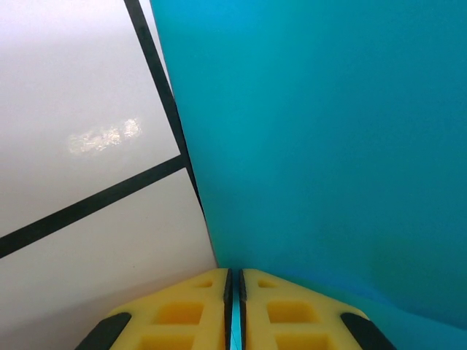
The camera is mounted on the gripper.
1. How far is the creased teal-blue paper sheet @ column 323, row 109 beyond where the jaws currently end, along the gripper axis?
5 millimetres
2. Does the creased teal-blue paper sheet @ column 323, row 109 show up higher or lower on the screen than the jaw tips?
higher
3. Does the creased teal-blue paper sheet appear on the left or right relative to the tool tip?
right
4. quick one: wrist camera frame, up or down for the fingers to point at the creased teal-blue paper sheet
up
